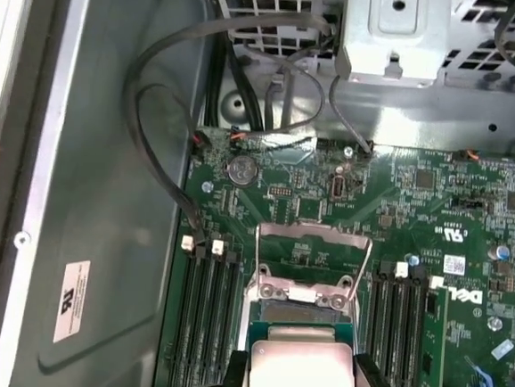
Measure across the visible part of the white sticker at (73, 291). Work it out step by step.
Real size ≈ 3.0 cm
Opposite edges: (65, 338), (78, 262)
Apparent size = √((78 − 65)² + (338 − 262)²) = 77 px
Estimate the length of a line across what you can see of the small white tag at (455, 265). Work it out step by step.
Real size ≈ 1.4 cm
Opposite edges: (443, 264), (465, 266)
Apparent size = √((465 − 443)² + (266 − 264)²) = 22 px
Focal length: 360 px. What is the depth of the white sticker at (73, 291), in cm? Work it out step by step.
Depth = focal length × real size ÷ apparent size = 360 × 3.0 ÷ 77 = 14.0 cm
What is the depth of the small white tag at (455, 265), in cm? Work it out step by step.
Depth = focal length × real size ÷ apparent size = 360 × 1.4 ÷ 22 = 22.9 cm
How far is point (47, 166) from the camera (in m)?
0.105
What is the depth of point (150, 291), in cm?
21.9
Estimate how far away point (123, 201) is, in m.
0.172
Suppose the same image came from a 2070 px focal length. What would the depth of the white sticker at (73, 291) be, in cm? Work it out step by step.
Depth = focal length × real size ÷ apparent size = 2070 × 3.0 ÷ 77 = 80.6 cm
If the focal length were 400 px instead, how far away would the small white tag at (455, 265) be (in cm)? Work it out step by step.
Depth = focal length × real size ÷ apparent size = 400 × 1.4 ÷ 22 = 25.5 cm
